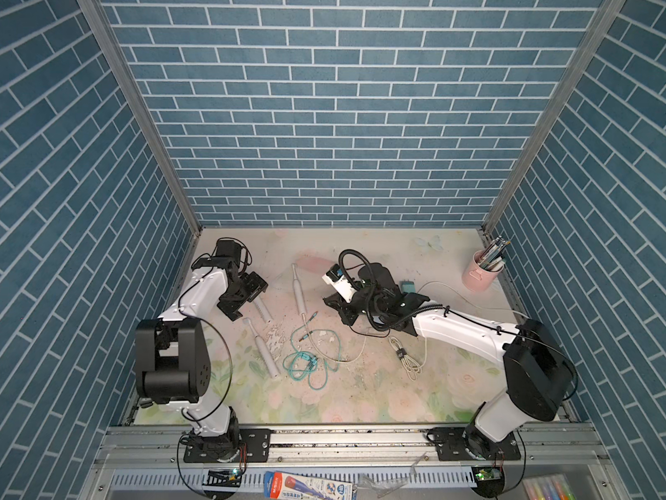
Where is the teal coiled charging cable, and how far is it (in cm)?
(297, 363), 88.8 cm
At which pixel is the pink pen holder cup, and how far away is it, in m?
(474, 278), 1.002 m
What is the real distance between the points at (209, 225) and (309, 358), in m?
0.710
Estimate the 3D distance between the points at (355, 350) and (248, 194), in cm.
67.4
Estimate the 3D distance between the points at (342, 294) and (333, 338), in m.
0.255
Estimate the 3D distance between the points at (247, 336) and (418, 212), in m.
0.790
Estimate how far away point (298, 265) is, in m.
1.112
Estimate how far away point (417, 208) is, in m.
1.211
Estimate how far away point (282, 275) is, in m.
1.088
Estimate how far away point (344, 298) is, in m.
0.738
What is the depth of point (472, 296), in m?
1.041
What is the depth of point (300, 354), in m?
0.899
